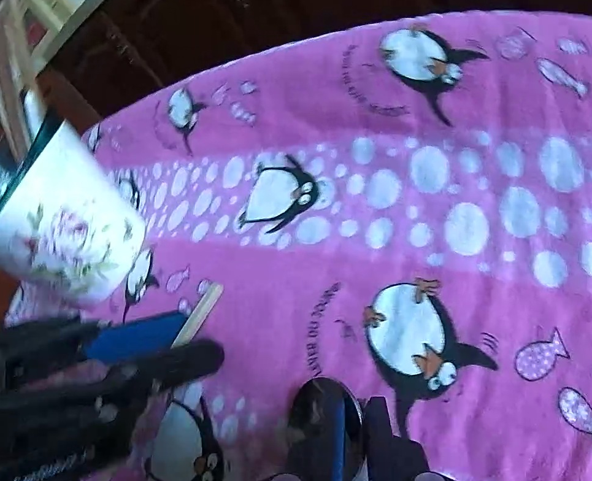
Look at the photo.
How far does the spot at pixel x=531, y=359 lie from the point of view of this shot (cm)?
10.3 centimeters from the camera.
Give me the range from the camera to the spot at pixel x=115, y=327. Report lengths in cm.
Roughly 16.5 centimeters from the viewpoint.
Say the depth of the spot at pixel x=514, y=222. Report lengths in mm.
I'd estimate 133 millimeters.
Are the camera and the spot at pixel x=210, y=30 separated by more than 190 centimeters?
no
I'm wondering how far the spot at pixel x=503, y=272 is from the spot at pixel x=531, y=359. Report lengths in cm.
Somewhere around 3.5 centimeters.
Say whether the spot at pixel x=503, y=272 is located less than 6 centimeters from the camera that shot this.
no
